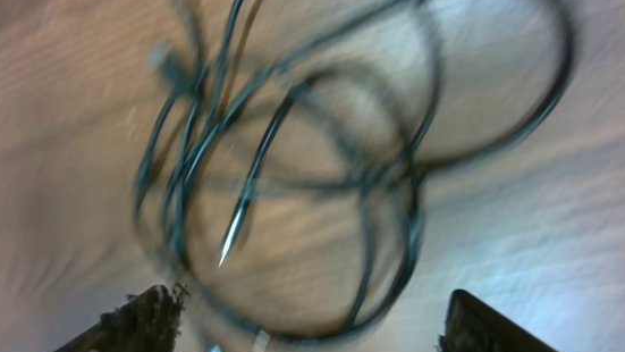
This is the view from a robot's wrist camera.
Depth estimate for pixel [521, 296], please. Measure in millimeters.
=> 185 mm
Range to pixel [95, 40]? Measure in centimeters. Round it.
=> 23 cm
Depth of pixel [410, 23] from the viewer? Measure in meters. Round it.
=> 0.17 m
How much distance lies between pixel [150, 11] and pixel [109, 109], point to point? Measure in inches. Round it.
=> 3 in
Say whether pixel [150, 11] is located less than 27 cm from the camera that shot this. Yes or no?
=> Yes
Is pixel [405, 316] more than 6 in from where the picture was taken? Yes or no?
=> Yes
